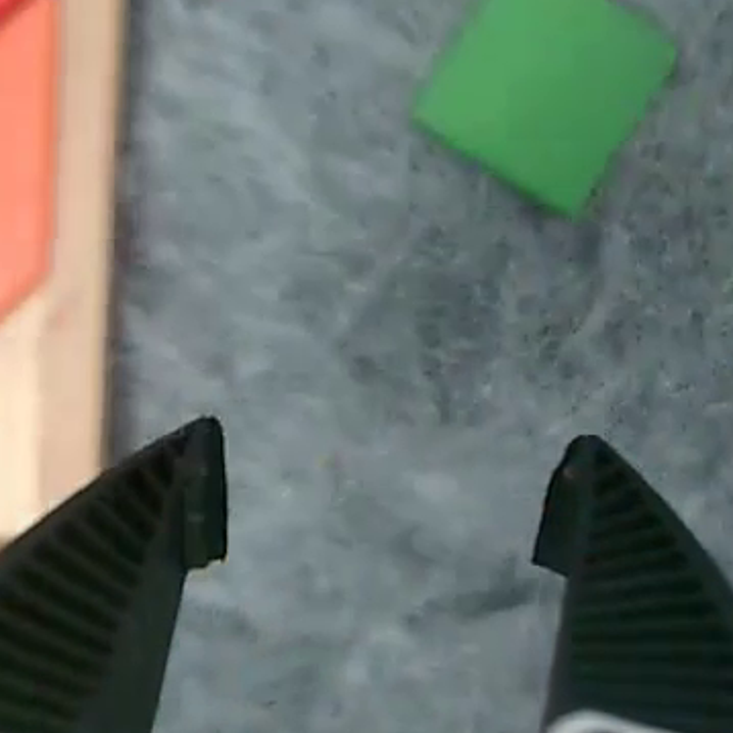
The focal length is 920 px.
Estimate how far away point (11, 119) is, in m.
0.157
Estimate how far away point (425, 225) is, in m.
0.175
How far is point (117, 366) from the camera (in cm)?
17.4
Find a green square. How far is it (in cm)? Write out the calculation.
Location: (544, 84)
Edges: (463, 27), (628, 133)
Size in pixels = sqrt((628 - 463)^2 + (133 - 27)^2) = 196 px
Actual size: about 3.6 cm
Depth = focal length * actual size / size in pixels = 920 * 3.6 / 196 = 16.9 cm
